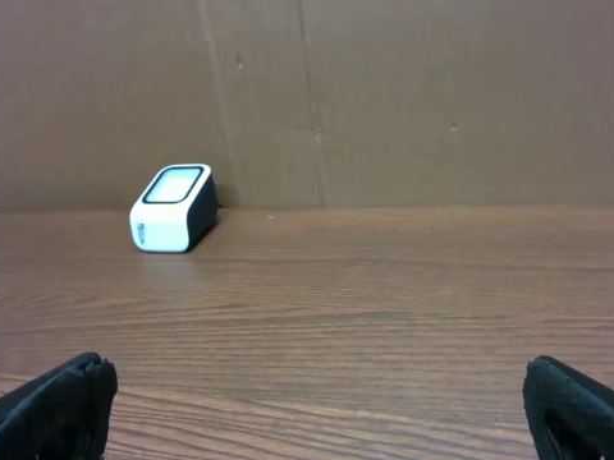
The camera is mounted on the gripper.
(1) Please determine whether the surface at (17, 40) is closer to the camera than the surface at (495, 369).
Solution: No.
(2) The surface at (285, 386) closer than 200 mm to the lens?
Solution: No.
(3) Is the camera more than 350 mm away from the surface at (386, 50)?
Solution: Yes.
